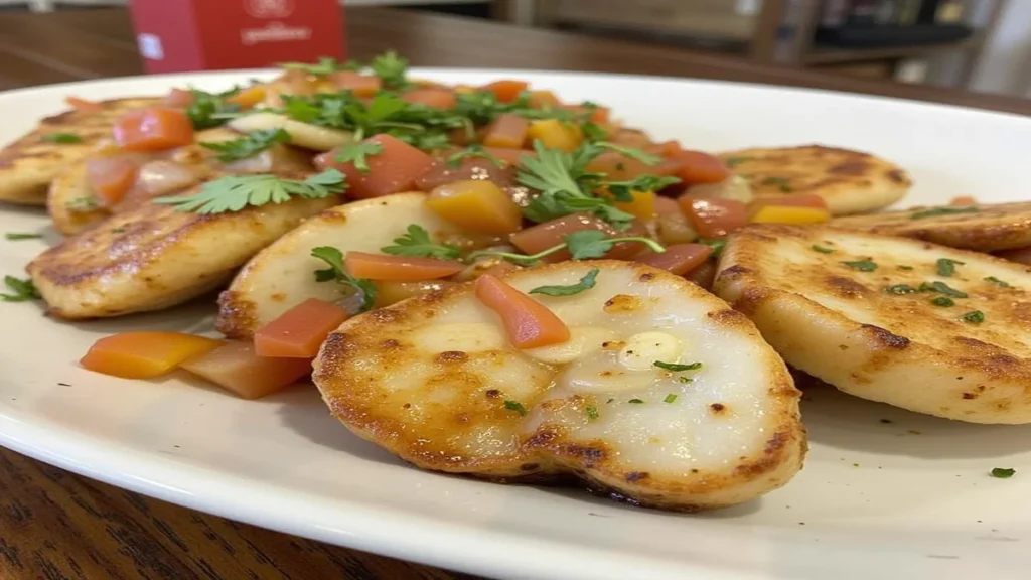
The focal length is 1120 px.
* **larger physical object the yellow bell pepper piece at pixel <789, 214> or the grilled fish fillet at pixel <577, 389>:** The grilled fish fillet
* **farther of the fresh parsley sprig at pixel <575, 248> and the yellow bell pepper piece at pixel <789, 214>:** The yellow bell pepper piece
* **the chopped green herb garnish at pixel <255, 192> tip-to-tip length:** 3.8 centimeters
* **true length of the tomato chunk with skin at pixel <144, 353>:** 2.6 centimeters
* **estimated depth of the chopped green herb garnish at pixel <255, 192>:** 22.2 centimeters
